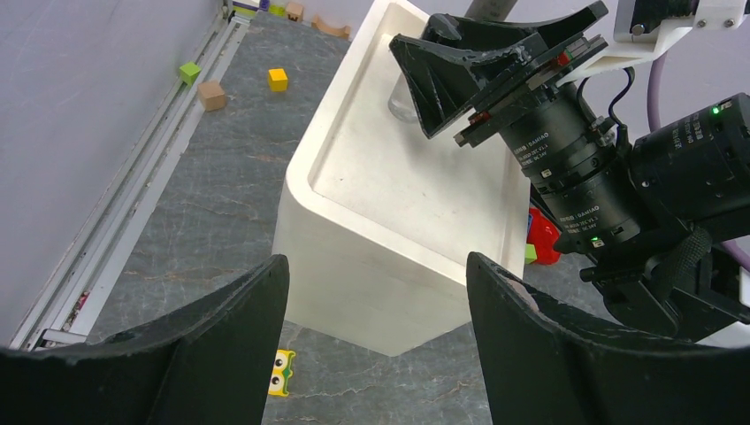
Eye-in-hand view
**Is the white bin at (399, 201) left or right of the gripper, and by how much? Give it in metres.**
0.017 to the right

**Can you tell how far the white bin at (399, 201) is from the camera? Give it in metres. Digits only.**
0.309

